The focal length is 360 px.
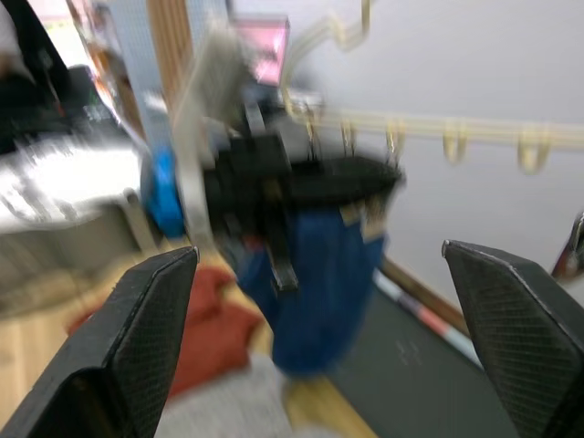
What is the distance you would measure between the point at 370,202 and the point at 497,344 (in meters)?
0.13

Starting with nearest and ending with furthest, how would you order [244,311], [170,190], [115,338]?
[115,338] < [170,190] < [244,311]

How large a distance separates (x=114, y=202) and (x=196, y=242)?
43 millimetres

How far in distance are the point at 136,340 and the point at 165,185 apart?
0.11m

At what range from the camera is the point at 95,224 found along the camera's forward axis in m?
0.17

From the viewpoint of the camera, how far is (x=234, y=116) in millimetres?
175

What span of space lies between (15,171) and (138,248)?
7.0cm

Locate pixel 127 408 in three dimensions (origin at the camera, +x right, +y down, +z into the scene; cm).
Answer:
(-2.9, 3.3, 6.2)

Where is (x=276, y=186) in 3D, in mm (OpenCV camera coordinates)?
(-8, -16, 183)

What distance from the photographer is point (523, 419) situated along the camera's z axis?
71 mm

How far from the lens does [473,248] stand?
95mm

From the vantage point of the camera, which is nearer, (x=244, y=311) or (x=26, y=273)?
(x=26, y=273)

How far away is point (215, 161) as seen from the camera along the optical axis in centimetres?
17.6

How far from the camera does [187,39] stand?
1.496 ft

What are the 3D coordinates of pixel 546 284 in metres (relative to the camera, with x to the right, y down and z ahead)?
(0.052, 0.014, 0.072)

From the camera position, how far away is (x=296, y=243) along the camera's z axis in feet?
0.70

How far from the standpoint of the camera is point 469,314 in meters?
0.09

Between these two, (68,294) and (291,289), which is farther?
(68,294)

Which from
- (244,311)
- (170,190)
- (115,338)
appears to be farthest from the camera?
(244,311)

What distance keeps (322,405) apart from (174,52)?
0.44 metres

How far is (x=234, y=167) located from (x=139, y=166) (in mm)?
49

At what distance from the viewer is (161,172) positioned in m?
0.17

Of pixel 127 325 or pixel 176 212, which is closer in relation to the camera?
pixel 127 325
